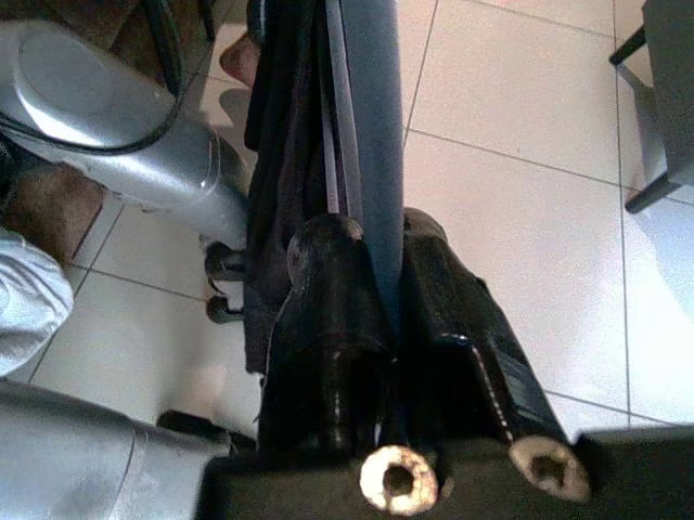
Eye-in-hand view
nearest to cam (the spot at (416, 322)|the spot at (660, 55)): spot at (416, 322)
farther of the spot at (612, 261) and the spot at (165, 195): spot at (612, 261)
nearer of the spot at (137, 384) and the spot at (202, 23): spot at (137, 384)
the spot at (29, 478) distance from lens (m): 0.244
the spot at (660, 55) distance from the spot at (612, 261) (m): 0.446
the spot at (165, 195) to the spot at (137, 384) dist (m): 0.536
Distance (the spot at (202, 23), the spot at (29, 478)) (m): 1.053
